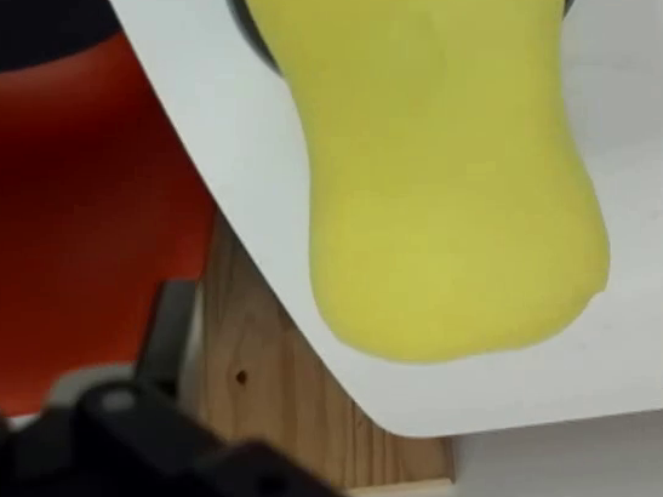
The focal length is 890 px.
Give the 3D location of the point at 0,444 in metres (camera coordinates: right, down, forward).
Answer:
(-0.039, 0.023, 0.105)

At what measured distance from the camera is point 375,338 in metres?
0.376

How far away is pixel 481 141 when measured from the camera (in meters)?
0.347

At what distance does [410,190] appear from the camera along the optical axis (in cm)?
35.4

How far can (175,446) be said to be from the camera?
0.341 feet

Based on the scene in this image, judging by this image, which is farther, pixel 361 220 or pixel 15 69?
pixel 15 69

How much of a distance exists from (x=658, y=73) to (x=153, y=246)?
375 mm

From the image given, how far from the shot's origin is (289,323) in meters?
0.916

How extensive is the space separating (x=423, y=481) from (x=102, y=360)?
0.312m

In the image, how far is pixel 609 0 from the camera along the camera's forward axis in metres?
0.476

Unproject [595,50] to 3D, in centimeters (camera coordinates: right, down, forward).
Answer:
(14.5, -11.0, 49.7)

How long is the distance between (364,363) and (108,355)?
0.197 metres

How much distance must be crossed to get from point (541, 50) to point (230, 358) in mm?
654

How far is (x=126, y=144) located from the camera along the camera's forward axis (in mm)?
815

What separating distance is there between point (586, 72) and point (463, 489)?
1.402 feet

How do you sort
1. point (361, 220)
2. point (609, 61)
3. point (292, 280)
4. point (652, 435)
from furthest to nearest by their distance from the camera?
point (652, 435) > point (292, 280) > point (609, 61) > point (361, 220)

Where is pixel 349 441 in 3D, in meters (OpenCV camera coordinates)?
(0.016, 0.181, 0.844)

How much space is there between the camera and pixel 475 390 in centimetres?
72.0

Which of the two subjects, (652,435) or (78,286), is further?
(652,435)

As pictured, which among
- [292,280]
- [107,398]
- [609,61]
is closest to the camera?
[107,398]

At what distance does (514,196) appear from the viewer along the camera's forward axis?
0.353m

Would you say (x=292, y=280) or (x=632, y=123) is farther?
(x=292, y=280)

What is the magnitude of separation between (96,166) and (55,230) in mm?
78
